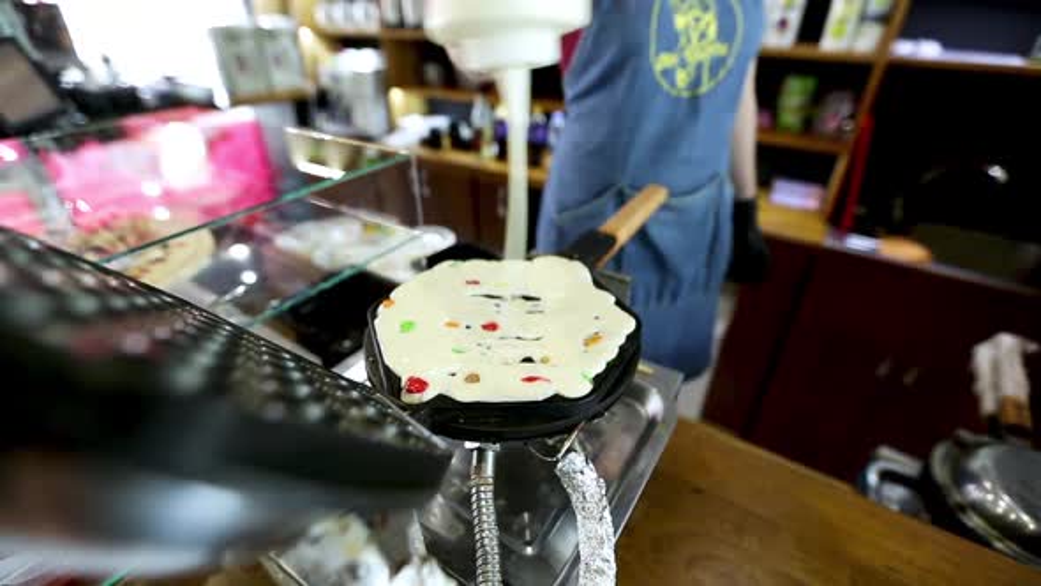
How far do you reckon the metal appliance at (355, 94) is from the black glove at (747, 246)? -> Around 119 centimetres.
Which is the more faraway one, the black glove at (747, 246) or the metal appliance at (355, 94)? -> The metal appliance is further.
The metal appliance at (355, 94) — how wide is it in reality? -> Looks like 25 centimetres.
